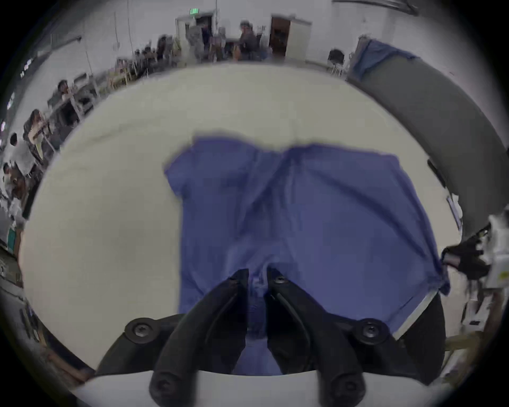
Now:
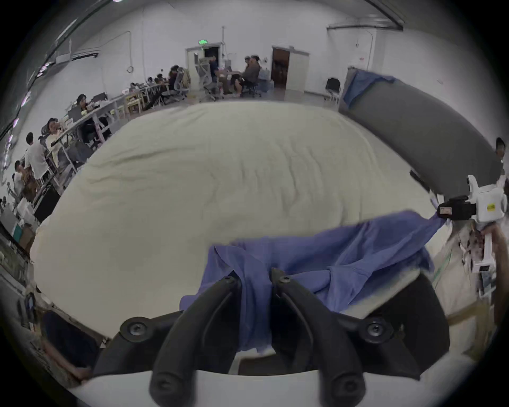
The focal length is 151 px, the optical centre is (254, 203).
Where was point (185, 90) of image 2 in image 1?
[175, 59]
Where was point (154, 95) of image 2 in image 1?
[142, 67]
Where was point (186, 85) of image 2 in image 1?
[176, 54]
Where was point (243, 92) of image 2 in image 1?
[241, 59]
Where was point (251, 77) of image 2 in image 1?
[249, 43]
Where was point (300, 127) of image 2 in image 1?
[308, 92]
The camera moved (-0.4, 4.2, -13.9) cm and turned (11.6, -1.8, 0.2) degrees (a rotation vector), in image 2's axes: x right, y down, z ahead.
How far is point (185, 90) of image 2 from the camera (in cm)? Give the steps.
Match in image 1: (175, 59)
Lens distortion: too large to triangulate
Depth ≈ 365.9 cm
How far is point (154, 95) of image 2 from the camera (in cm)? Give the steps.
Match in image 1: (142, 67)
Lens distortion: too large to triangulate
Depth ≈ 311.6 cm
